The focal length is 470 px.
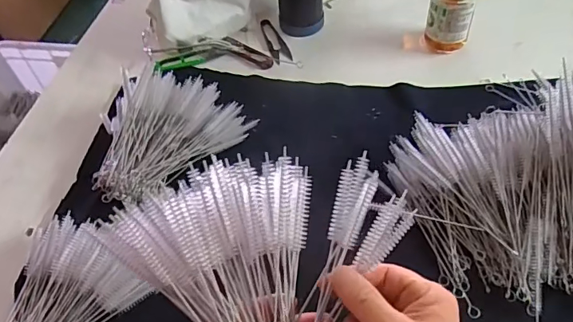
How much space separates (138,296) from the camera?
1.511 feet

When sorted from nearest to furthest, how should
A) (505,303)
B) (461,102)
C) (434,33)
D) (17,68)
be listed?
(505,303)
(461,102)
(434,33)
(17,68)

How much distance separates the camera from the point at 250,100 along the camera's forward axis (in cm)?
62.3

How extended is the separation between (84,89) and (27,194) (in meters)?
0.172

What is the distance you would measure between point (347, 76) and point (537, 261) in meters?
0.335

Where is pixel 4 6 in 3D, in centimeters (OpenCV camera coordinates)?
(-100.8, -55.2, 167.3)

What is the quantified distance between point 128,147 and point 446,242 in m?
0.359

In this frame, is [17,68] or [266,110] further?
[17,68]

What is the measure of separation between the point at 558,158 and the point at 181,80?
420 millimetres

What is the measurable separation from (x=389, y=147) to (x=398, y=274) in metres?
0.246

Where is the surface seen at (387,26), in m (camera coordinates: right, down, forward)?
(0.152, -0.202, 0.705)

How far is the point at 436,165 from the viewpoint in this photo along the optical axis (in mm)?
501

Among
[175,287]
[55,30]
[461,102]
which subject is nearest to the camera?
[175,287]

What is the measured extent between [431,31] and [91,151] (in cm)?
47.7

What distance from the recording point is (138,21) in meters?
0.774

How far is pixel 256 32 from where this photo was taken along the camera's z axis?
0.720 metres

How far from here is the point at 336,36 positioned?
703 millimetres

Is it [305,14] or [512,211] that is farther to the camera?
[305,14]

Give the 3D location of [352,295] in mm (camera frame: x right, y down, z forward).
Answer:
(43, 87, 303)

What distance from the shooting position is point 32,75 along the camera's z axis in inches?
44.65

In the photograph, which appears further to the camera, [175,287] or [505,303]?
[505,303]

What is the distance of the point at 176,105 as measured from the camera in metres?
0.559

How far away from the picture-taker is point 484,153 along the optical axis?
18.78 inches
